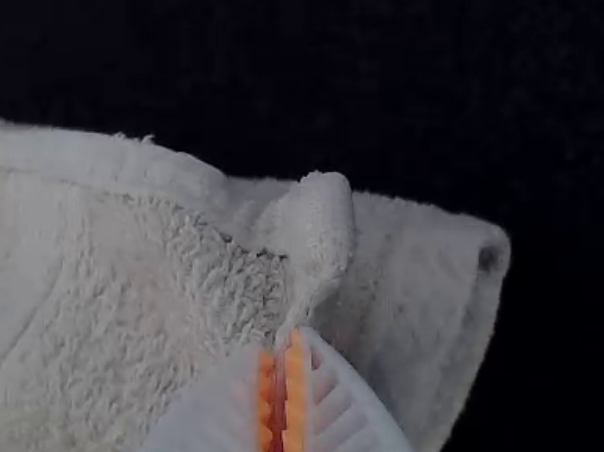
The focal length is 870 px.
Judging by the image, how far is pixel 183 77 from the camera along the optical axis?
0.769 ft

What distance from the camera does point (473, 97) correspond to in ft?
0.633

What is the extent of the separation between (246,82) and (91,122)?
5.4 cm

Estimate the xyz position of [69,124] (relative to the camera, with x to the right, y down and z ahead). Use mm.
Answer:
(-70, -31, 252)

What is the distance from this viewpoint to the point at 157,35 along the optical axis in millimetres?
242

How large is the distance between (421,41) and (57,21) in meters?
0.127

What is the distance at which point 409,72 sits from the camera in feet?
0.662

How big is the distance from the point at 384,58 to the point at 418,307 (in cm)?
8.7

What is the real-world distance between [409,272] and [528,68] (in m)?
0.073

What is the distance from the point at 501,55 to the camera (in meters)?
0.191

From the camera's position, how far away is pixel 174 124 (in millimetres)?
233

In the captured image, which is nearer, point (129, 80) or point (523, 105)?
point (523, 105)

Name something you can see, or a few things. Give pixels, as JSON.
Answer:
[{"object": "towel", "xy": [99, 279]}]

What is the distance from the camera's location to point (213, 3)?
0.234m

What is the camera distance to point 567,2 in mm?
185

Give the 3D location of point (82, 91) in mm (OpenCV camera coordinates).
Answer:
(-66, -41, 253)
